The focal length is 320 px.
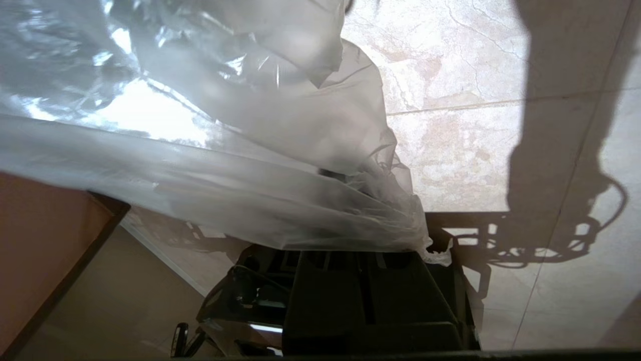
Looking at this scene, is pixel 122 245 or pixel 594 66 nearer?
pixel 594 66

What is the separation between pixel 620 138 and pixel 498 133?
0.459 feet

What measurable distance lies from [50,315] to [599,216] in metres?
1.019

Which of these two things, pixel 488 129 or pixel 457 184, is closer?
pixel 488 129

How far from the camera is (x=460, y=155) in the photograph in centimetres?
47.3

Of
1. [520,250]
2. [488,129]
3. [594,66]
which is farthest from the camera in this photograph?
[520,250]

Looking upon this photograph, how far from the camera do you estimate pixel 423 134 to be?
1.508 feet

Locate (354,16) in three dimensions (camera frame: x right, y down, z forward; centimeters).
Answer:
(3.6, -18.5, 36.3)

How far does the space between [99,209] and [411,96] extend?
736 millimetres

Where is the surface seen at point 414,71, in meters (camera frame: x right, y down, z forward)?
(0.113, -0.134, 0.396)

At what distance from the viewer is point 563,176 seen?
0.461 metres

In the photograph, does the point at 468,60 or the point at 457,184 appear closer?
the point at 468,60

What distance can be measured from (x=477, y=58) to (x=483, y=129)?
10.3cm

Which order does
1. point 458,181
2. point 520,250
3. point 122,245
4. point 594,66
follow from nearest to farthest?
point 594,66, point 458,181, point 520,250, point 122,245

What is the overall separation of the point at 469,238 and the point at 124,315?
0.869m

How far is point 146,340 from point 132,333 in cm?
5.7

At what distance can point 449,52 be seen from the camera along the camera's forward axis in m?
0.370

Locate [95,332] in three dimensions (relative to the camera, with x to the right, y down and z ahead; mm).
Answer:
(-544, 361, 775)

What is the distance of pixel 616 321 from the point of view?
0.716 meters

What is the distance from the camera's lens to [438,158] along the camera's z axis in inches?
19.08

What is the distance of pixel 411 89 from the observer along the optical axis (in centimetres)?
41.4

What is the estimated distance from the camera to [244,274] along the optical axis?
483 mm

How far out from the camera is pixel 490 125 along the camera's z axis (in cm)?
42.6
